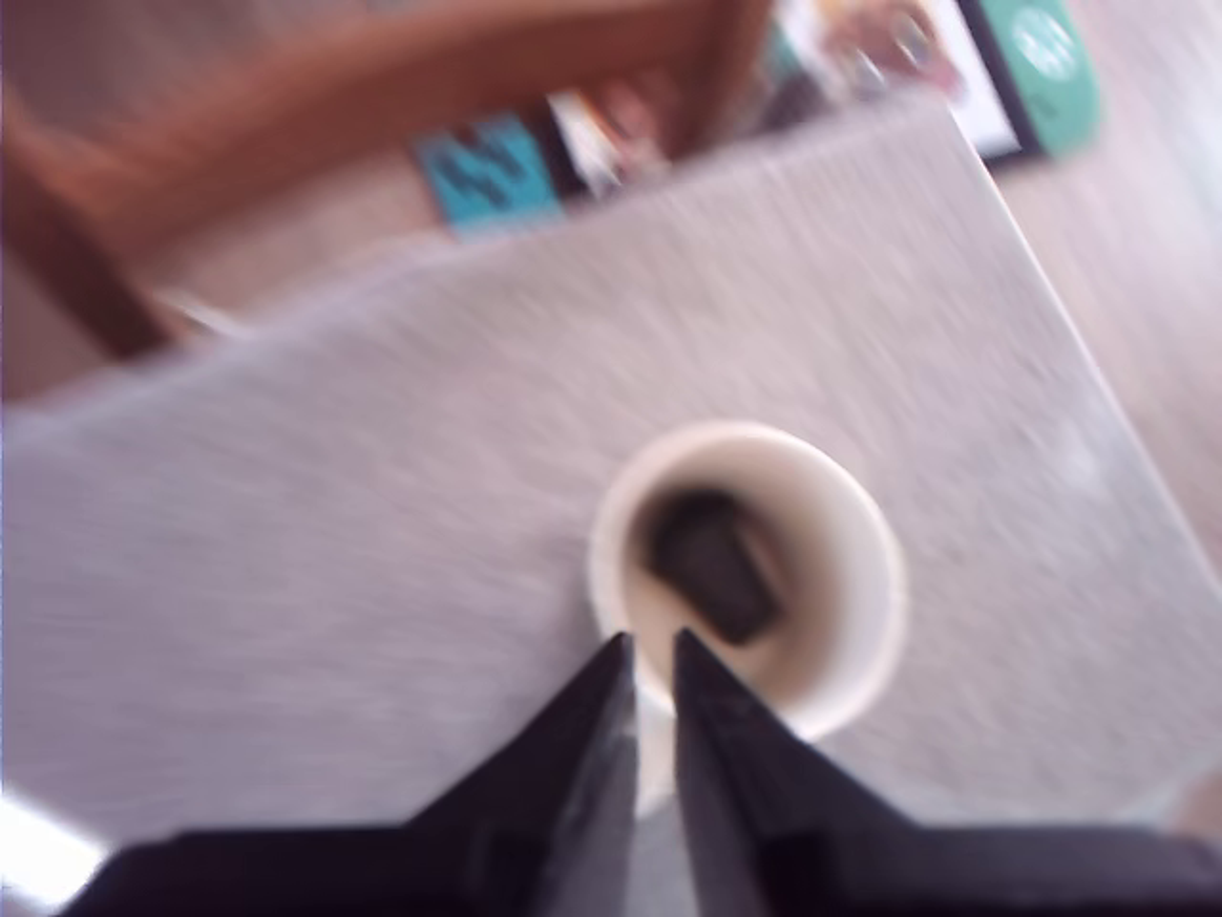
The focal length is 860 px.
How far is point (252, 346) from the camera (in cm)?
29.4
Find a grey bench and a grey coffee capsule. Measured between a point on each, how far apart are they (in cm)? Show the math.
Grey bench: at (289, 554), depth ≈ 28.4 cm
Grey coffee capsule: at (711, 562), depth ≈ 30.3 cm
Offset across the image ≈ 14.1 cm
Depth offset = 30.3 - 28.4 = 1.9 cm
Total distance = √(offset across the image² + depth offset²) = √(14.1² + 1.9²) = 14.2 cm
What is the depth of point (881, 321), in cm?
34.4
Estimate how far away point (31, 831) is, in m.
0.260
